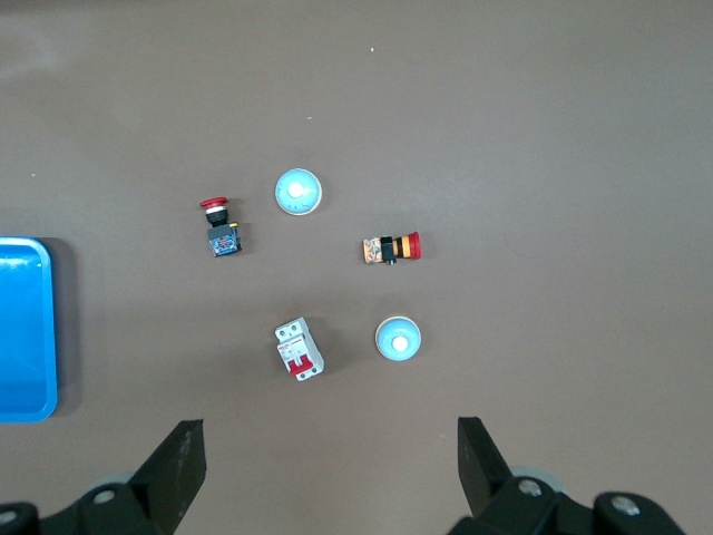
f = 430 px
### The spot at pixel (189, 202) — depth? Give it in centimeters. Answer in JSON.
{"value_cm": 61.2}

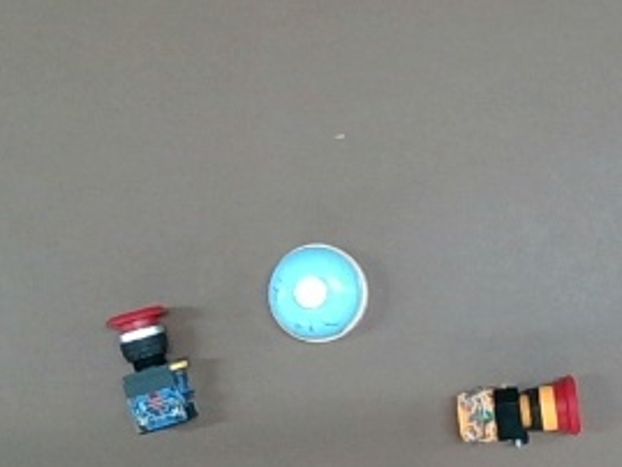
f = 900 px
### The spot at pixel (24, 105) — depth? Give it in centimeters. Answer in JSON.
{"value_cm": 64.9}

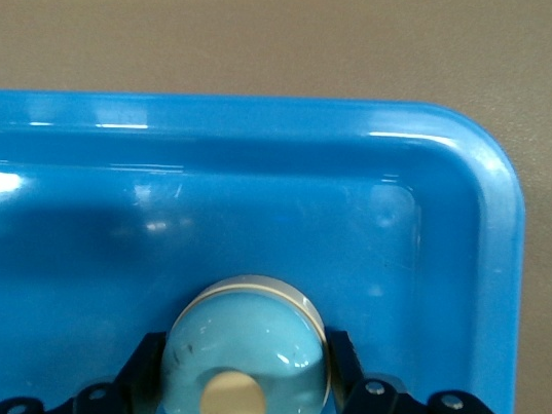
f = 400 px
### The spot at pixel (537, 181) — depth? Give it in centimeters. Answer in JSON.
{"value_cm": 15.6}

